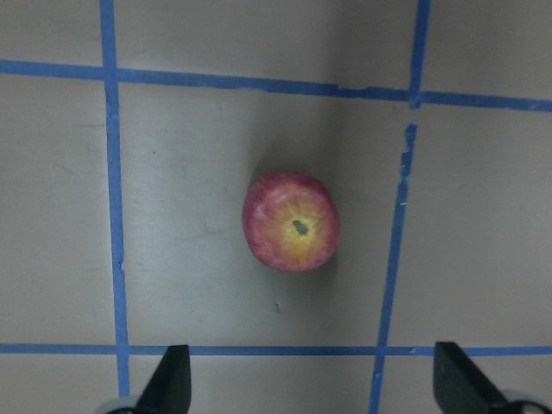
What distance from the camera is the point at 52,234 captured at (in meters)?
0.329

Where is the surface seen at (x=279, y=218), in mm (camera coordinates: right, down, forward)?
(1, 7, 277)

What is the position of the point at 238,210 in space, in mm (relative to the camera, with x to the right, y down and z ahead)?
(-34, 1, 338)

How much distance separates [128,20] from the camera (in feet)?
0.964

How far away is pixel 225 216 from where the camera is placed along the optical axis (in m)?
0.338

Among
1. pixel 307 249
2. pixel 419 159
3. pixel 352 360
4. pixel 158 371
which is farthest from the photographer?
pixel 352 360

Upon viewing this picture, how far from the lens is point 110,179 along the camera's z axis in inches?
12.68

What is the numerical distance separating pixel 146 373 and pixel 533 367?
385 mm

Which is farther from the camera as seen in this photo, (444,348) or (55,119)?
(55,119)

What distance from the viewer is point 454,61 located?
320mm

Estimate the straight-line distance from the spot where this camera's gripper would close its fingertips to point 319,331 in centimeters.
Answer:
22.4

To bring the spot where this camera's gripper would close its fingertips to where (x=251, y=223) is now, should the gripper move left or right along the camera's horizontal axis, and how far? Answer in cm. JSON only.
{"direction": "left", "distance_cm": 3.1}

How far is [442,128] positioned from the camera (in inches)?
13.11

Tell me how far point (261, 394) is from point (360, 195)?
21.5 cm

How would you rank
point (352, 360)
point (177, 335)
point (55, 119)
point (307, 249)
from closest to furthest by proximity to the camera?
point (307, 249), point (55, 119), point (177, 335), point (352, 360)

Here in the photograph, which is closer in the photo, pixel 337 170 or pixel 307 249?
pixel 307 249

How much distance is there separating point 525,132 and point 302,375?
0.975 ft

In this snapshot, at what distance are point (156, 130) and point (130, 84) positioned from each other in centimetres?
3.9

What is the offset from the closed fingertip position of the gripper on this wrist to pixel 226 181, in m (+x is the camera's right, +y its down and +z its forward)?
(-0.055, -0.080, 0.170)

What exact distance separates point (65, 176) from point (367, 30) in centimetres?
26.4

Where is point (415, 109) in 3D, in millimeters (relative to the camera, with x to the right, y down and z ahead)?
(112, -81, 327)

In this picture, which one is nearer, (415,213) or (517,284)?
(415,213)

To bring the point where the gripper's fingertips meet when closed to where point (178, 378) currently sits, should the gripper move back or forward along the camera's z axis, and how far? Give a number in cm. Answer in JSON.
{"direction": "back", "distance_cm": 2.9}

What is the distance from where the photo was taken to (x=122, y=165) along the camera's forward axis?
320 millimetres

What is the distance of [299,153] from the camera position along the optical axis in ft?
1.081

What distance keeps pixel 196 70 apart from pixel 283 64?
6.7 cm

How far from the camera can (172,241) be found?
0.340m
